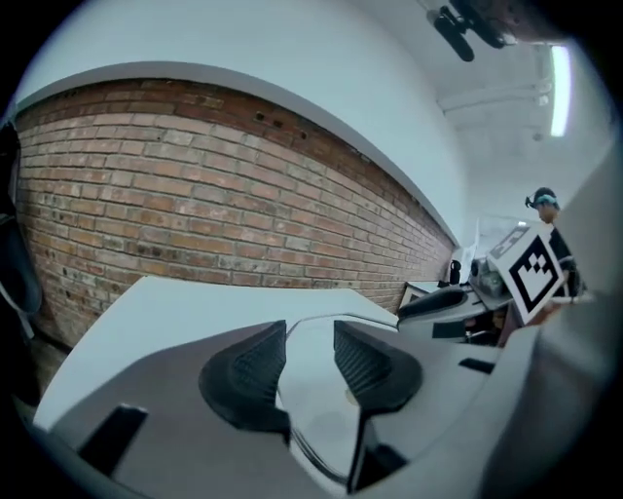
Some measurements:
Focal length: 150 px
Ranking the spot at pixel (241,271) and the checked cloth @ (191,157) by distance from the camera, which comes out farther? There isn't a checked cloth in this view.
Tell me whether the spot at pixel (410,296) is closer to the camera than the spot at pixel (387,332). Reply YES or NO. NO
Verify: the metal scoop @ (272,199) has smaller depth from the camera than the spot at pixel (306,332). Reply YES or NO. The camera can't see the metal scoop from here.
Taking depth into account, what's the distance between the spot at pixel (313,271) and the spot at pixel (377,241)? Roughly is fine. The real-world distance between the spot at pixel (313,271) and the spot at pixel (377,241) is approximately 485 mm.
